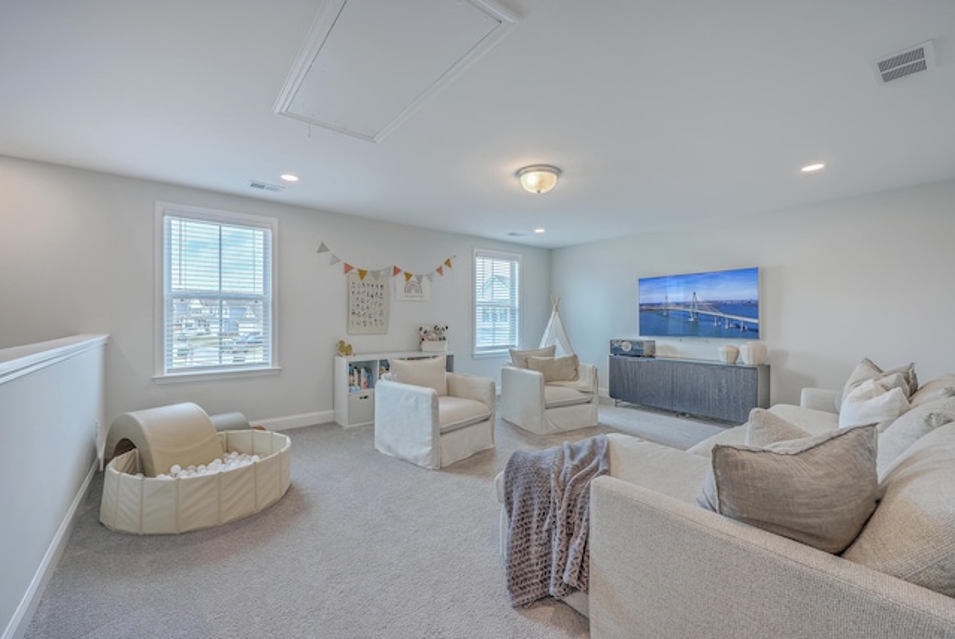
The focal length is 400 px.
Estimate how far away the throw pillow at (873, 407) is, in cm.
215.4
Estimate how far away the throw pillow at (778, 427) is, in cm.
143.4
